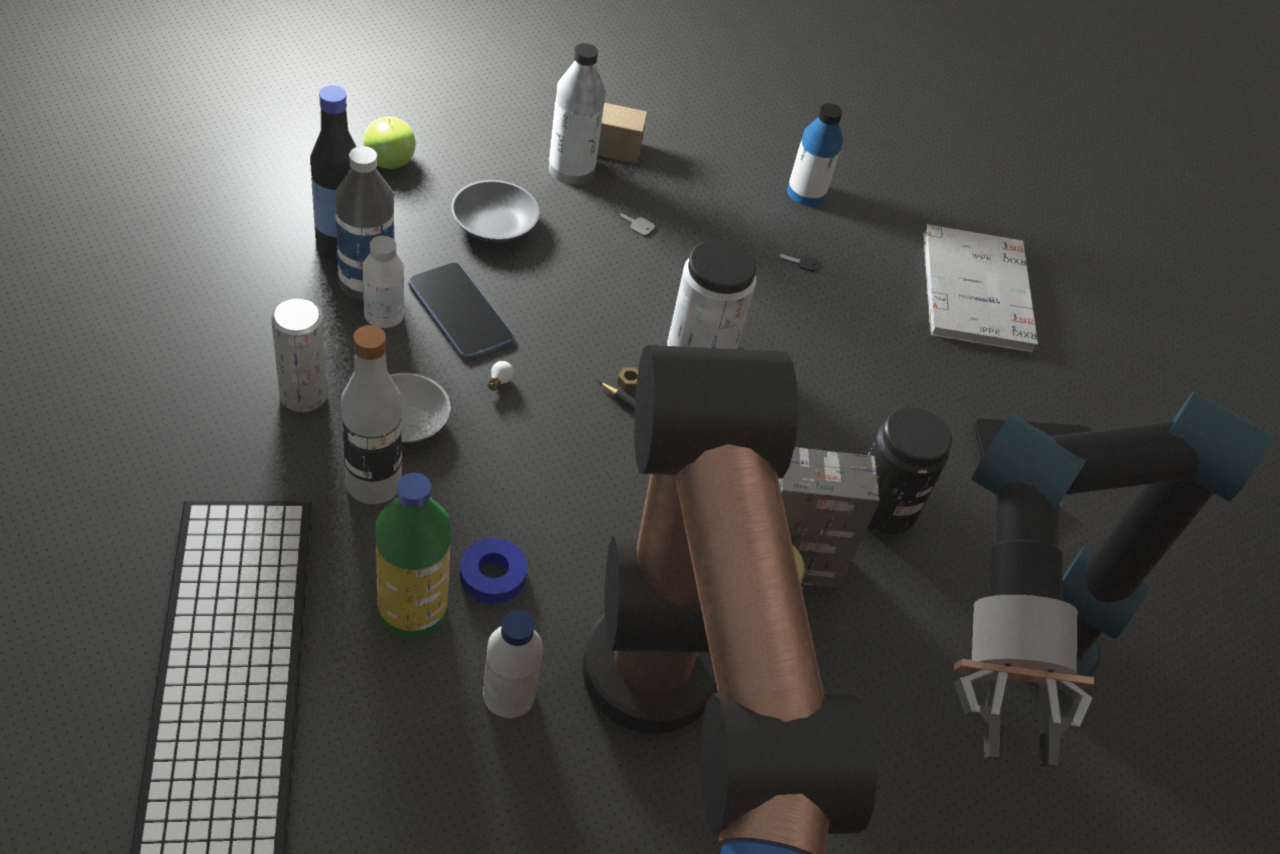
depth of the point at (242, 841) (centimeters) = 115
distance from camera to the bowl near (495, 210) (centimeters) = 173
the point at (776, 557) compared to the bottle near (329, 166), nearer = point at (776, 557)
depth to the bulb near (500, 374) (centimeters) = 153
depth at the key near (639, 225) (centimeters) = 175
